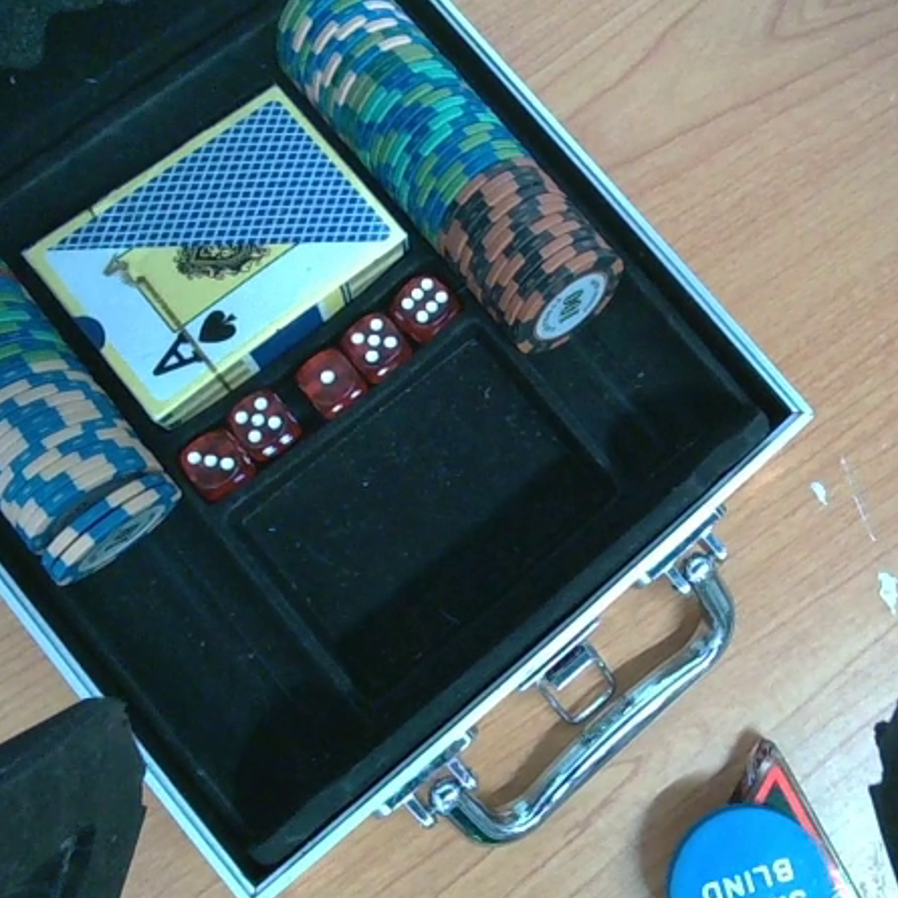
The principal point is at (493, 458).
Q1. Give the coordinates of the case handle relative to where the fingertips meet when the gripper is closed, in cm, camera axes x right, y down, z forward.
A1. (-0.3, 6.8, 12.7)

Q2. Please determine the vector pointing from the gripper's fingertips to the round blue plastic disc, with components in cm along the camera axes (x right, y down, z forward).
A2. (7.3, 8.4, 13.1)

